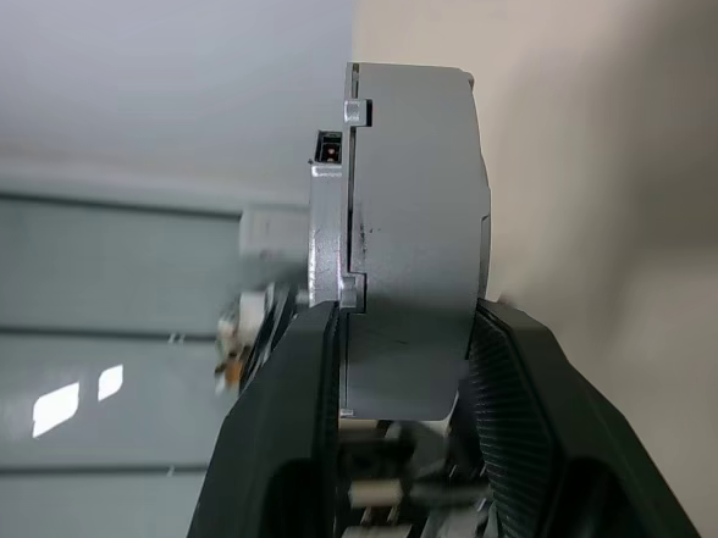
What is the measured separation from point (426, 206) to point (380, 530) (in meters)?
0.13

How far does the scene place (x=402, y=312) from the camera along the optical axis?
9.1 cm

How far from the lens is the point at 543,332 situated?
79 millimetres

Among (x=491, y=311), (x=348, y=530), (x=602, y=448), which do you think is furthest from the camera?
(x=348, y=530)

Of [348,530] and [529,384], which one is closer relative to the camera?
[529,384]

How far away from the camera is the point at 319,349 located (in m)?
0.07

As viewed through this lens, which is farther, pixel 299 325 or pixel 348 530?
pixel 348 530

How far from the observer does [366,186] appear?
90 mm

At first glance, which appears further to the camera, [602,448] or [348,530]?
[348,530]

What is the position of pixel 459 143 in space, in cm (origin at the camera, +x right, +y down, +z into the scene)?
(1.9, -2.4, 9.3)

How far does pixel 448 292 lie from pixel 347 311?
19 mm

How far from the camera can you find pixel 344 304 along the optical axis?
0.295ft

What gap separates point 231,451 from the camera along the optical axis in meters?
0.06

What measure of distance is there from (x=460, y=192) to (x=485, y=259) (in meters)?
0.01

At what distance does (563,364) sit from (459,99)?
5.6 centimetres

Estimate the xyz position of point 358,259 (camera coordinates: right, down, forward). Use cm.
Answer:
(0.0, -0.2, 8.8)

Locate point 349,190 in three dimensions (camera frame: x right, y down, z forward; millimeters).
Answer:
(-2, -15, 90)

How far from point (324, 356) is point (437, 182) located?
0.130ft

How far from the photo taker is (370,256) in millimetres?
88

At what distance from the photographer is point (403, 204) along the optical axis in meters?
0.09

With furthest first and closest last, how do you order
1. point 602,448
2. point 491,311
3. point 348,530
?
point 348,530 > point 491,311 > point 602,448

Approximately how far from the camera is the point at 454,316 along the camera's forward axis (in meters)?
0.09

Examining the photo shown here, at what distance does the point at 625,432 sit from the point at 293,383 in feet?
0.15
